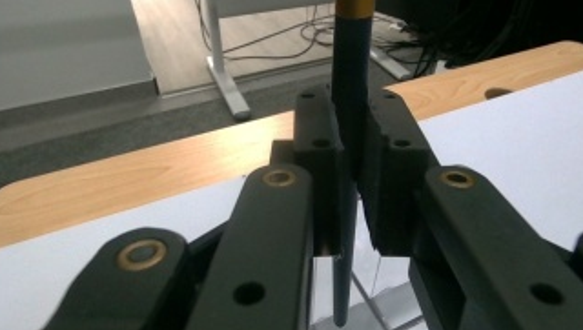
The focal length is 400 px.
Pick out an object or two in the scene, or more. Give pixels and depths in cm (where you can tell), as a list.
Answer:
- pen [352,75]: 9.7 cm
- clear plastic compartment holder [374,325]

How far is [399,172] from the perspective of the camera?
0.084m

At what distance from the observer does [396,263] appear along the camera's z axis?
10.42 inches

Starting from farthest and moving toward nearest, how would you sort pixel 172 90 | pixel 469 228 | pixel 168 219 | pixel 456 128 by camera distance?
pixel 172 90 > pixel 456 128 > pixel 168 219 > pixel 469 228

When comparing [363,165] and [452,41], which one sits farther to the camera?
[452,41]

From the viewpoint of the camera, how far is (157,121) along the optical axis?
1587 mm

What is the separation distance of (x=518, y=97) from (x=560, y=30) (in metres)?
1.212

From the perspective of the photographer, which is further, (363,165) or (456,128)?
(456,128)

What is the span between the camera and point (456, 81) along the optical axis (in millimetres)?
508

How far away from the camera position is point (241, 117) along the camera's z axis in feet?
5.237

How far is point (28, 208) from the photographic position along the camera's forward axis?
0.343m

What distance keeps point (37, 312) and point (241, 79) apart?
5.492 ft

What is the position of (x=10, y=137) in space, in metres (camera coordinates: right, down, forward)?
(-0.994, -0.098, 1.471)

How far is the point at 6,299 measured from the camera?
0.258 metres

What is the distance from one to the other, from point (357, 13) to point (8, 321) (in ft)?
0.890

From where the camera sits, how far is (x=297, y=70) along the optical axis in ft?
6.310

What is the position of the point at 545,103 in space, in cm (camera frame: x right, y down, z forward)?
(29.3, -7.1, 43.1)

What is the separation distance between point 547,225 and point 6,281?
1.262 ft
